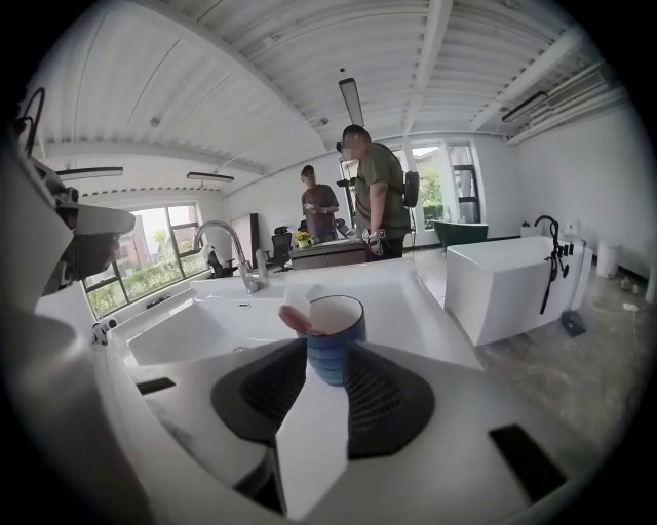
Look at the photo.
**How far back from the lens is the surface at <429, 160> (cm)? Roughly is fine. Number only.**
249

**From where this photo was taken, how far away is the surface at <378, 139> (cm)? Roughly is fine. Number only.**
245

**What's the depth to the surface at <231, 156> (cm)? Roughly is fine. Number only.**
219

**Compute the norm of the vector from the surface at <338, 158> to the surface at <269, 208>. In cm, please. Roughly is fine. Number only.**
192

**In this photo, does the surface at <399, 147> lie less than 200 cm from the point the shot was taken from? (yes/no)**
No

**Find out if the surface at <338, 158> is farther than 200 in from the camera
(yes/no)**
No

